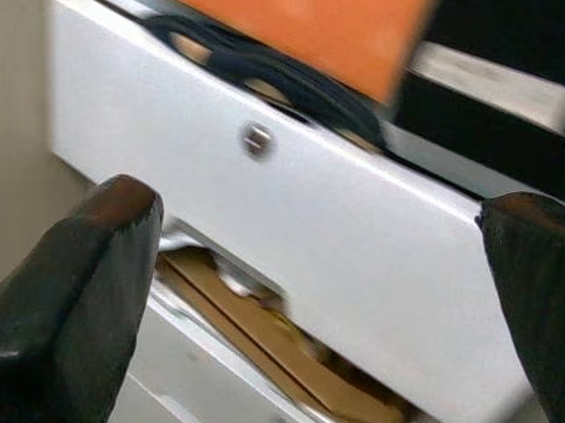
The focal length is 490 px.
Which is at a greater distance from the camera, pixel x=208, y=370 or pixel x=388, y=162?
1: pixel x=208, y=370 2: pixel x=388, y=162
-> 1
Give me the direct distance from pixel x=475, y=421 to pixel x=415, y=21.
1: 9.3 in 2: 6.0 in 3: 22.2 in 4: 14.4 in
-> 1
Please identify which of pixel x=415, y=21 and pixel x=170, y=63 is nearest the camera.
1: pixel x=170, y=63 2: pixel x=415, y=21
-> 2
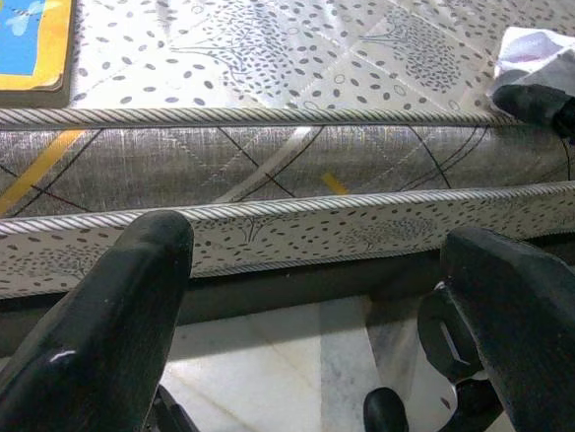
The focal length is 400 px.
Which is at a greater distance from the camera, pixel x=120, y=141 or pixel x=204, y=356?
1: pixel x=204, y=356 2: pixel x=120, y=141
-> 1
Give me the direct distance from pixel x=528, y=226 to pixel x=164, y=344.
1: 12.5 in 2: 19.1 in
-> 2
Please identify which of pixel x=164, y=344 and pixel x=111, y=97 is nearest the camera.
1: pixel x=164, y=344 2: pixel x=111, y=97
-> 1
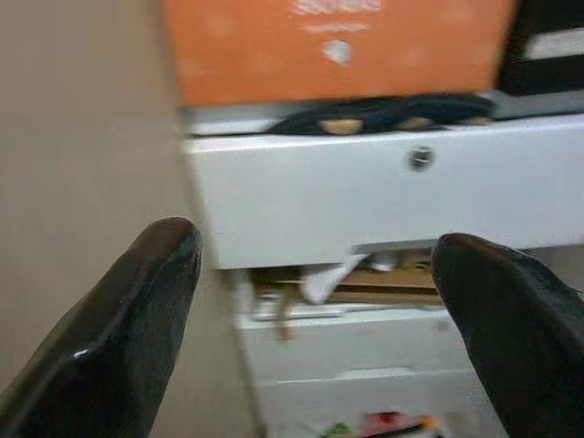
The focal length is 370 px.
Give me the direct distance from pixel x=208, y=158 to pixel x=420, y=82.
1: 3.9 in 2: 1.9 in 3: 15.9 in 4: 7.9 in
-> 4
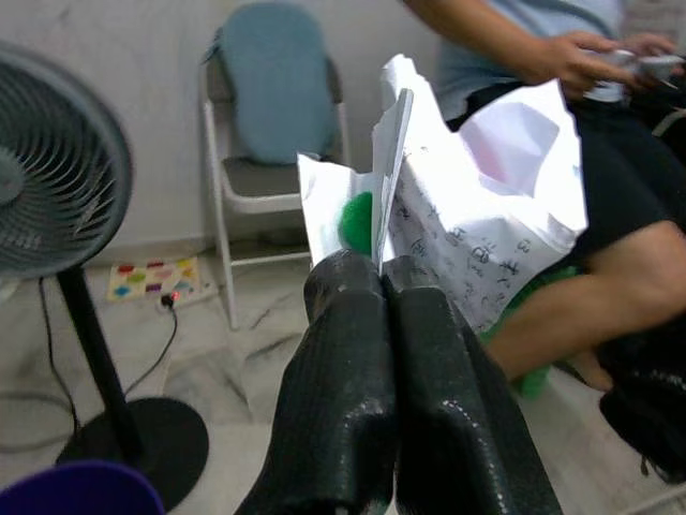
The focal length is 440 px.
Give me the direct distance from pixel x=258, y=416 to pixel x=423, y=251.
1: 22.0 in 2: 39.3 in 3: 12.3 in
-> 2
